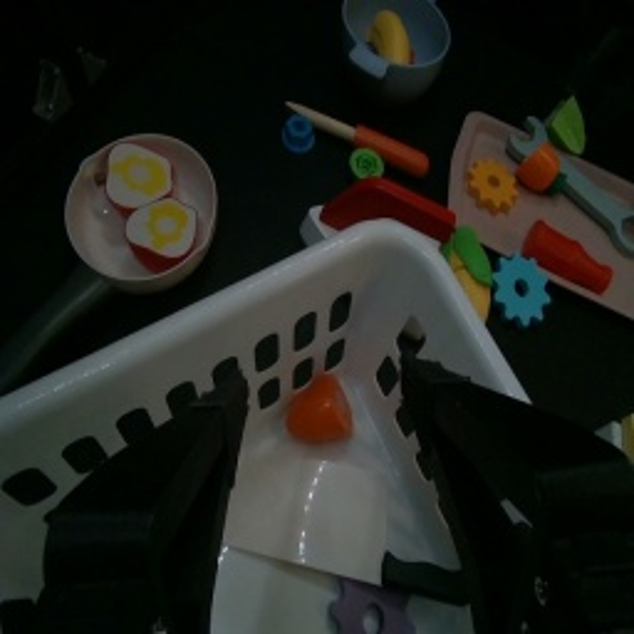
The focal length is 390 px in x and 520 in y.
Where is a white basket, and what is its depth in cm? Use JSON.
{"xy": [343, 305], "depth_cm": 24.7}
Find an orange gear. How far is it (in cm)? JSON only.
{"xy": [491, 186], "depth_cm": 39.3}
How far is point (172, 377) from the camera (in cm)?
19.2
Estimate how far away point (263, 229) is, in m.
0.349
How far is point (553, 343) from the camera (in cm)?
34.0
